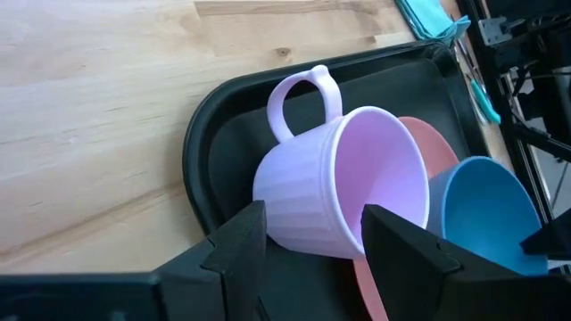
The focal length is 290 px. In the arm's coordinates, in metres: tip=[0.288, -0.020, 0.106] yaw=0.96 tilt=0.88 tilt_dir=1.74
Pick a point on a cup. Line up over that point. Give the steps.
Cup: pixel (312, 191)
Where the gripper would land: (212, 219)
Offset right in the picture ~ 0.022 m
Offset up in the picture ~ 0.013 m
Picture right, in the arm's axes = (cos(yaw), sin(yaw)) = (cos(0.96), sin(0.96)) = (0.574, 0.819)
Picture up, in the arm's axes = (-sin(yaw), cos(yaw)) = (-0.819, 0.574)
Move = offset right * picture right + offset up * picture up = 0.022 * (0.574, 0.819) + 0.013 * (-0.819, 0.574) = (0.002, 0.025) m
Goal = tip + move = (0.288, -0.020) + (0.002, 0.025) = (0.290, 0.005) m
Distance to move = sqrt(0.002**2 + 0.025**2) = 0.025 m
Lined up to begin with (within 0.02 m)? 0.025 >= 0.02, so no
